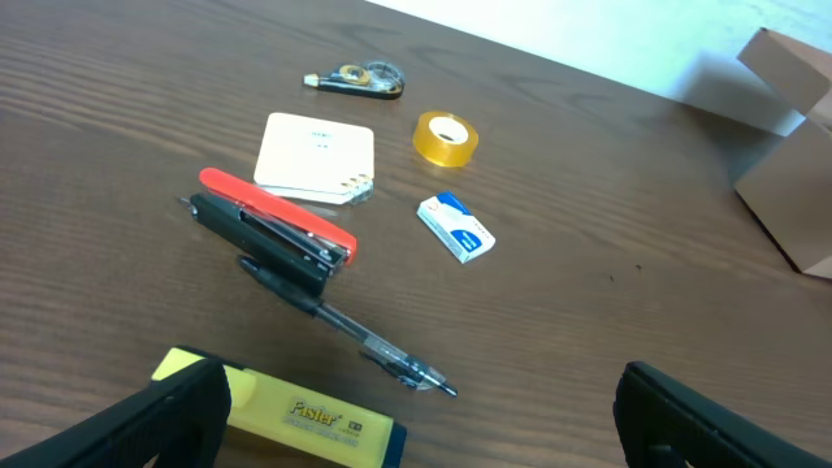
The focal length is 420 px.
**Tell me if the tape roll at (446, 138) would slide into a 4 inches opening without touching the sides.
Options: Yes | No**
Yes

**Can you see whether the pen at (403, 364) or the yellow highlighter is farther from the camera?
Options: the yellow highlighter | the pen**
the pen

**How far is the tape roll at (446, 138) to the pen at (403, 364)?
Options: 8.0 inches | 3.9 inches | 1.9 inches**
8.0 inches

